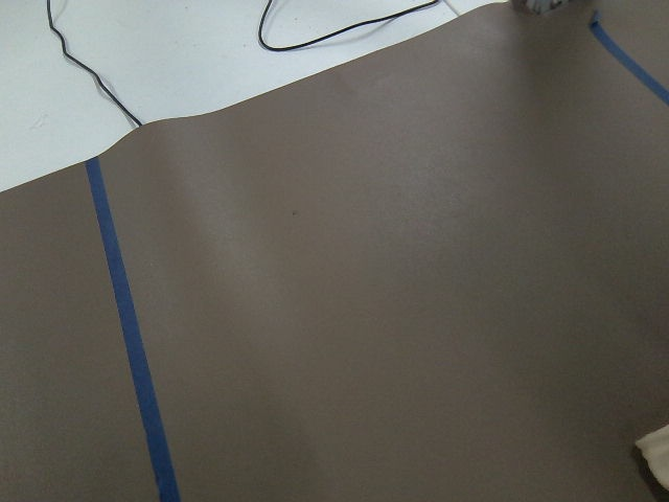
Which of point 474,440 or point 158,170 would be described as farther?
point 158,170

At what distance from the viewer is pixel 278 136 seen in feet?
1.184

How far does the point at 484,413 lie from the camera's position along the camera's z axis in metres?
0.254

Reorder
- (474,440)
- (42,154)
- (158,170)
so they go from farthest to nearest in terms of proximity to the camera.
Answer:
(42,154)
(158,170)
(474,440)

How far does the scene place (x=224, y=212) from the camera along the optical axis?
0.331 meters

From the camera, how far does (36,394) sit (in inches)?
11.04

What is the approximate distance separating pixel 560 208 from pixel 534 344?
3.73 inches

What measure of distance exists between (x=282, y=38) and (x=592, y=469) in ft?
1.740

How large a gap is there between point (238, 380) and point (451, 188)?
18.2 centimetres

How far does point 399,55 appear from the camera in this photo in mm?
392

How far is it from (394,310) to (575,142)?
0.579ft

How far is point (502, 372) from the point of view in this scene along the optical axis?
0.263 m

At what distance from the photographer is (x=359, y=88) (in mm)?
378

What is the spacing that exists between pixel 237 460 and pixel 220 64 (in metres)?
0.459

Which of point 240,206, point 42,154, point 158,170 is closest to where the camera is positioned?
point 240,206

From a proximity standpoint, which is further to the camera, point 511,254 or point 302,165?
point 302,165

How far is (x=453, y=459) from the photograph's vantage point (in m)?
0.245

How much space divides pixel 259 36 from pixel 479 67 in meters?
0.310

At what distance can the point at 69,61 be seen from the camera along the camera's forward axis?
591 mm

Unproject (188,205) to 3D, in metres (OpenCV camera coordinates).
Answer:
(-0.101, -0.034, 0.337)

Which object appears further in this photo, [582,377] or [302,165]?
[302,165]

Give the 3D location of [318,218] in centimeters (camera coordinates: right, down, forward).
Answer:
(-1.1, -2.4, 32.2)

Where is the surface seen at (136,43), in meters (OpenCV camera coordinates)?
(-0.244, -0.258, 0.595)
